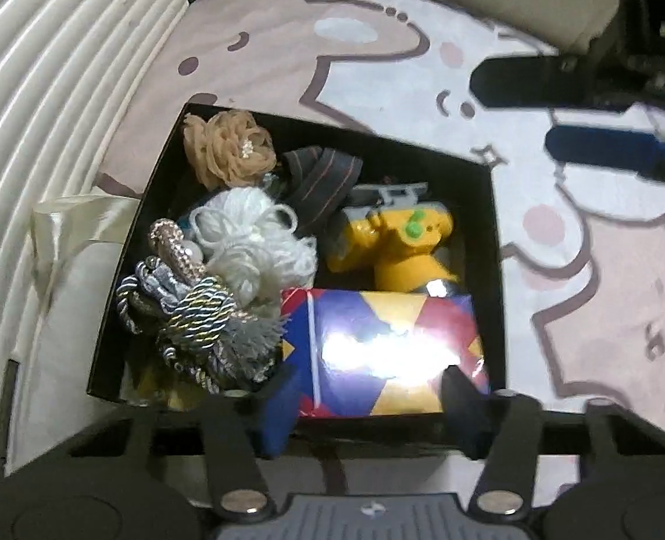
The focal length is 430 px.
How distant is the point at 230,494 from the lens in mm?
63

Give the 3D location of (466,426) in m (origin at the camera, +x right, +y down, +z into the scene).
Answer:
(0.033, 0.040, 0.101)

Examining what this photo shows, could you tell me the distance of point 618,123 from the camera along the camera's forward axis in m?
0.455

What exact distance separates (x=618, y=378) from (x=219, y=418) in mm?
334

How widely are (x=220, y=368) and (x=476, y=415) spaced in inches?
4.82

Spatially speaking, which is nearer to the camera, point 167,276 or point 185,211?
point 167,276

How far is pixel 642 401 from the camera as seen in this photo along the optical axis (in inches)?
11.40

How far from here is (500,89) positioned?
11.5 cm

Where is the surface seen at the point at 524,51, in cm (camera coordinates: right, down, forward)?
(23.3, -27.4, 45.4)

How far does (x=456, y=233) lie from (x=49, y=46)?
0.927 feet

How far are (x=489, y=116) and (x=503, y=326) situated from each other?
0.845 feet

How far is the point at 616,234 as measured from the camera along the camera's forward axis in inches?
14.32

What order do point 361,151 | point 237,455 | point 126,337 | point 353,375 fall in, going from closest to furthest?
point 237,455, point 353,375, point 126,337, point 361,151

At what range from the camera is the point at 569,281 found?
1.054 feet

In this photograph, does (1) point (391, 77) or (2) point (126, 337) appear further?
(1) point (391, 77)

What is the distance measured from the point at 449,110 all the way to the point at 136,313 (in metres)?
0.319

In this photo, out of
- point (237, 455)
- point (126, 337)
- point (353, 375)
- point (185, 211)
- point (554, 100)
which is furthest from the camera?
point (185, 211)

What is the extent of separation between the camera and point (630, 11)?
2.67 inches

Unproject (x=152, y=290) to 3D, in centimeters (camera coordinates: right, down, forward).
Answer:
(-8.5, 1.0, 19.1)

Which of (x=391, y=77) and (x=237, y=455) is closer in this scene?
(x=237, y=455)

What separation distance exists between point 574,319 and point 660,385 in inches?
4.85

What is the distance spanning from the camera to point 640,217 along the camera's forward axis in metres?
0.387

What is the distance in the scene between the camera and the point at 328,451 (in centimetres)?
23.8
